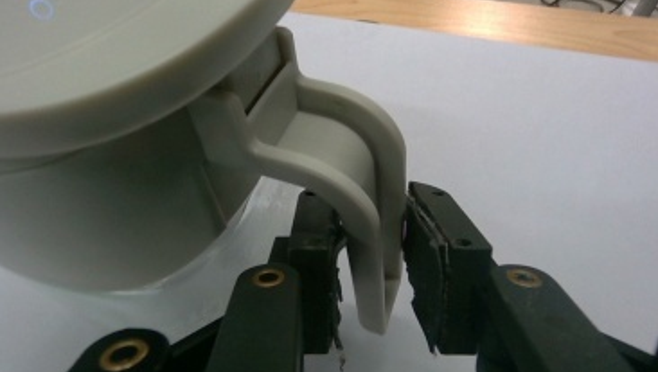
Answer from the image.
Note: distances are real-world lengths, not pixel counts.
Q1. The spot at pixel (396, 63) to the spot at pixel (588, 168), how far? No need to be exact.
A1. 0.12 metres

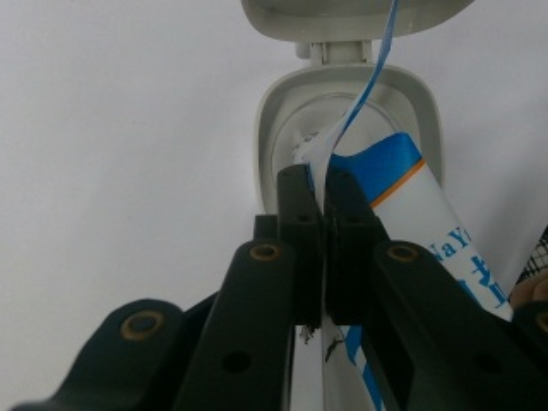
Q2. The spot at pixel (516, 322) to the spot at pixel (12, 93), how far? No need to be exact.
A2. 0.29 metres

